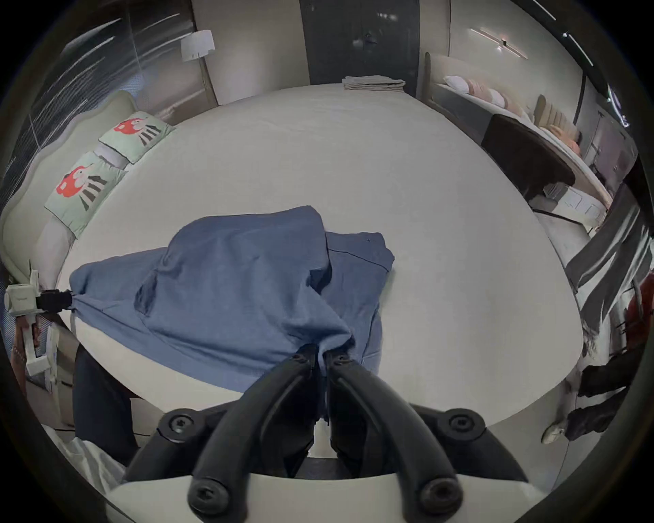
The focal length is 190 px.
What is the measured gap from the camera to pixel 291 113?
0.47 metres

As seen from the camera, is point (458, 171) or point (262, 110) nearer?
point (458, 171)

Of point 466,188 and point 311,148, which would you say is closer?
point 466,188

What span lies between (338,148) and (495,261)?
0.30m

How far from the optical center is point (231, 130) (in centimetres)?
45.2

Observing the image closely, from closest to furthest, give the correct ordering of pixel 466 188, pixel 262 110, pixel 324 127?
pixel 466 188 < pixel 324 127 < pixel 262 110

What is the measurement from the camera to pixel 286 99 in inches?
24.83

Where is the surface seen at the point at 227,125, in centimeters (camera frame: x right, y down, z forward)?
(-34.8, -48.2, 50.8)

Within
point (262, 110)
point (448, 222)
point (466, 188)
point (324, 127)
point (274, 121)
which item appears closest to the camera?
point (448, 222)

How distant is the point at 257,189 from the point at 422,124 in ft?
1.50

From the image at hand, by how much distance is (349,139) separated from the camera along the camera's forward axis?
330 millimetres

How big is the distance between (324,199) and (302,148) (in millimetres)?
160

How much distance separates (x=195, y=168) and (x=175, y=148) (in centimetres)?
37.5

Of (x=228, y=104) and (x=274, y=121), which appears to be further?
(x=228, y=104)

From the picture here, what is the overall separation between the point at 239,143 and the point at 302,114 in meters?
0.22

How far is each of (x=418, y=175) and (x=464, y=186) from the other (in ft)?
0.28

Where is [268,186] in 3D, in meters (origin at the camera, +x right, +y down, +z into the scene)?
(-0.084, -0.109, 0.258)

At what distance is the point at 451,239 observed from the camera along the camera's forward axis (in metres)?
0.20

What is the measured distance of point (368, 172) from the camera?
0.861 ft

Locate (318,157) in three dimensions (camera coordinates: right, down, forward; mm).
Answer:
(-13, -174, 292)

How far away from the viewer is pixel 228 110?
0.73 m

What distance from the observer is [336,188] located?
9.64 inches

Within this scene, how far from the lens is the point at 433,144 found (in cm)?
31.9
